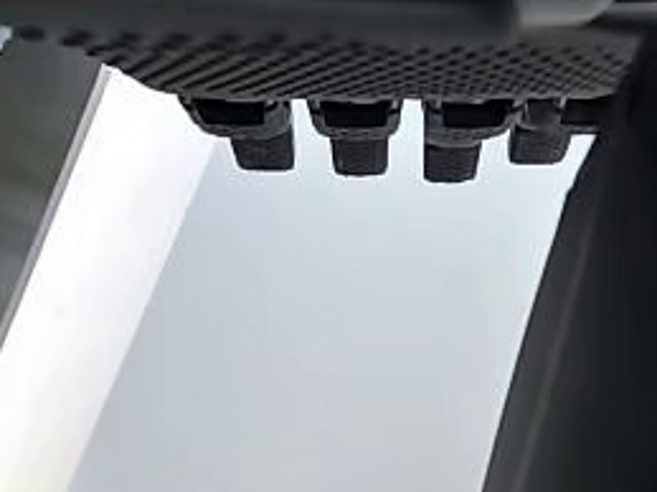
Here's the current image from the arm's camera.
Of the surface at (551,308) and the surface at (49,110), the one nearer the lens is the surface at (551,308).
The scene depth at the surface at (41,117) is 0.482 m.
The camera sees the surface at (506,74) at a depth of 0.071 m.
The surface at (551,308) lies at a distance from the surface at (41,117) of about 0.468 m.
Of the surface at (262,57) and the surface at (610,226), the one nearer the lens is the surface at (610,226).
The surface at (610,226) and the surface at (49,110) are 0.474 m apart.
The camera is separated from the surface at (115,97) by 0.594 m.
